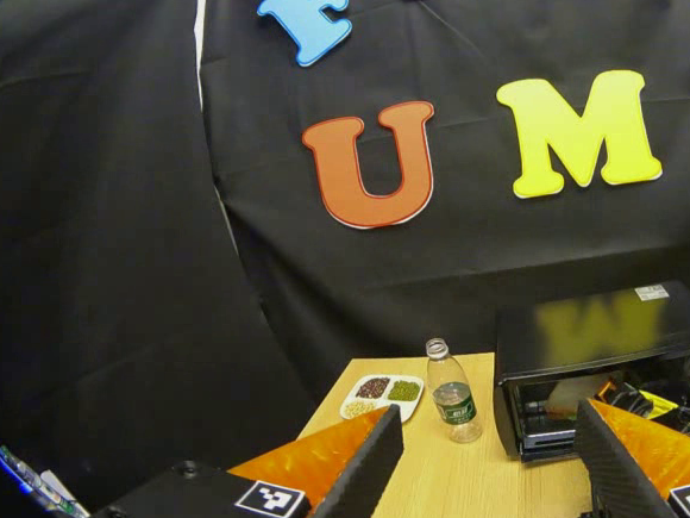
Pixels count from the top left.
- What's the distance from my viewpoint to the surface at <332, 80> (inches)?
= 31.4
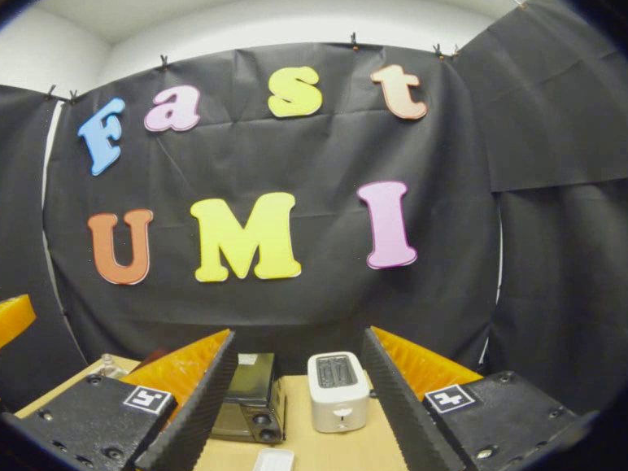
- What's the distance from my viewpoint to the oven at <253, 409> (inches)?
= 15.2
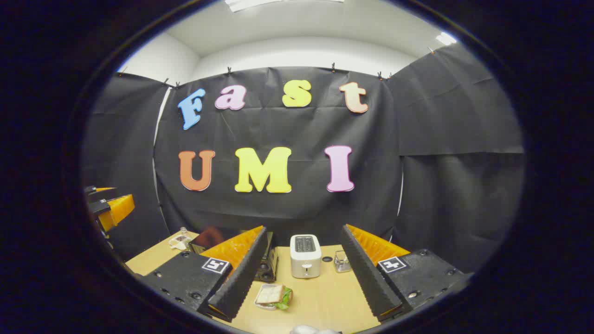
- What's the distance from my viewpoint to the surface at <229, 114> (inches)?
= 35.4
